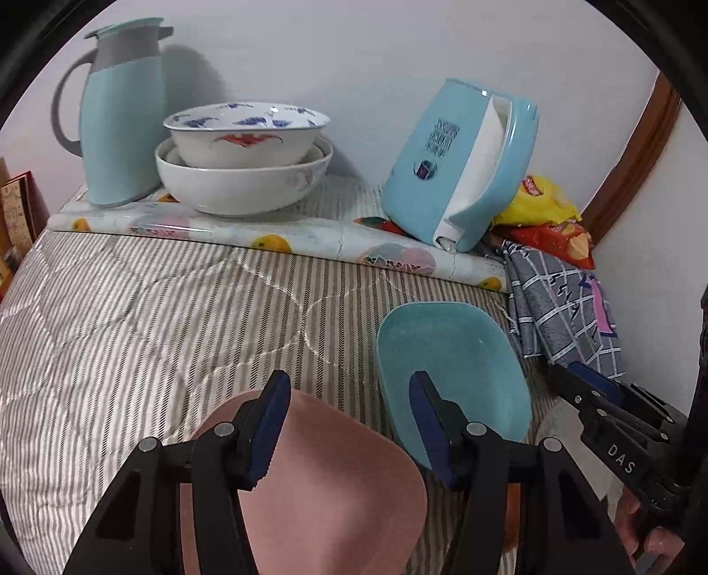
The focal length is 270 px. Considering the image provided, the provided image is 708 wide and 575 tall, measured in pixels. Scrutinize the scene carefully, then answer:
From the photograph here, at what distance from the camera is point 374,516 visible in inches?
5.17

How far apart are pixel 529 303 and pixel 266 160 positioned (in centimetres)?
30.2

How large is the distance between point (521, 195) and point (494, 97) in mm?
197

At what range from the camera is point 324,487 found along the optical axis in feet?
0.459

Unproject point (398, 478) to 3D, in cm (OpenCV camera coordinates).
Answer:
(2.9, 10.2, 13.8)

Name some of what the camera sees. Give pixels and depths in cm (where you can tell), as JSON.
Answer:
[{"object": "jug", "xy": [123, 114]}, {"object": "fruit-print cloth", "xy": [274, 239], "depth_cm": 23.5}, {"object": "teal plate", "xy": [447, 353], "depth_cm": 22.8}, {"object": "kettle", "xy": [460, 159], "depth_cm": 22.8}]

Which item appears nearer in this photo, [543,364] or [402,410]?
[402,410]

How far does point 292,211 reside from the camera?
0.972ft

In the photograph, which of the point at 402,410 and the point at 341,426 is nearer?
the point at 341,426

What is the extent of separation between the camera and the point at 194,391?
0.533ft

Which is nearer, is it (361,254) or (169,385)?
(169,385)

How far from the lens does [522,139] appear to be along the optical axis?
0.162 metres

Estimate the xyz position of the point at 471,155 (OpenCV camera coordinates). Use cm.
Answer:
(12.0, -15.0, 21.8)

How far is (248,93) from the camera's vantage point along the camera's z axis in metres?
0.262

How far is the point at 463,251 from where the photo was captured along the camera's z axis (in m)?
0.310

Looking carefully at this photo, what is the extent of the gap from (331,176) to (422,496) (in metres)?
0.396

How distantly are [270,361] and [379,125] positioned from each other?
0.341m

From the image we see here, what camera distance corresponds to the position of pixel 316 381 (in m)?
0.193
